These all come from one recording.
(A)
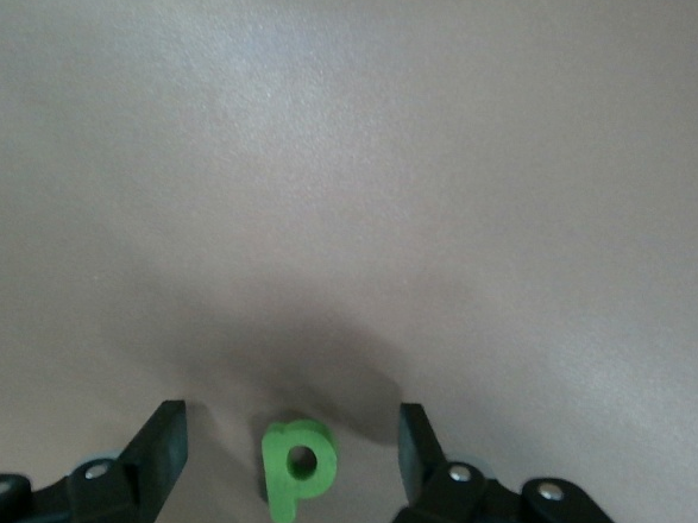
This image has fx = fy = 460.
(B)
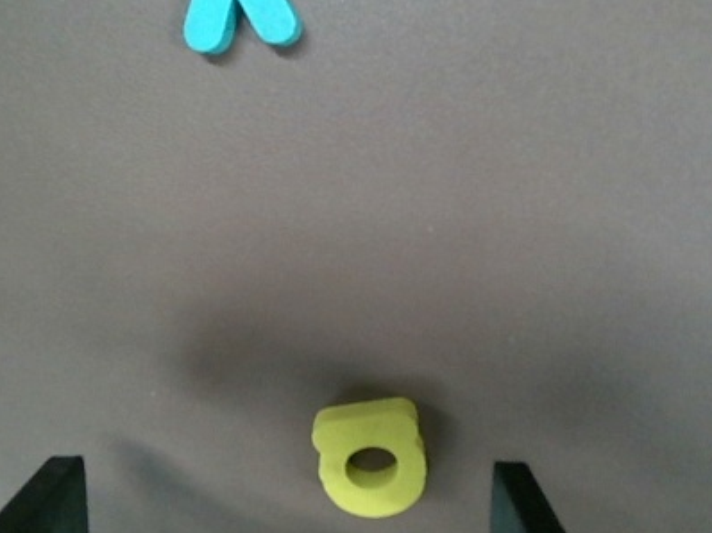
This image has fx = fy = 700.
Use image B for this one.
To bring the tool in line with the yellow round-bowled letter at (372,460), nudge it right.
